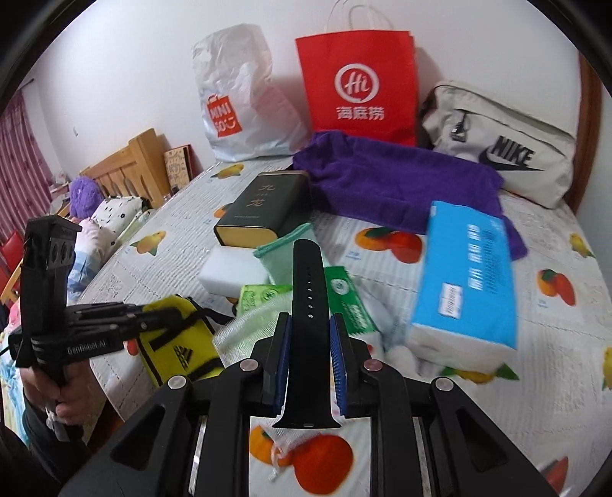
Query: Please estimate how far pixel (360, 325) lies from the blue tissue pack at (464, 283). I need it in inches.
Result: 3.5 in
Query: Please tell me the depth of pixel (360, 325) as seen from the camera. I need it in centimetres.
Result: 18.6 cm
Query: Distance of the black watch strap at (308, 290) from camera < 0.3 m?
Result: yes
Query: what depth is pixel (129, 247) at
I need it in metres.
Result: 0.347 m
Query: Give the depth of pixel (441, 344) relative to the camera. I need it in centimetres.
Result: 14.2 cm
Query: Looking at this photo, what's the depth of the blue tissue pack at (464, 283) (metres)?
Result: 0.148 m
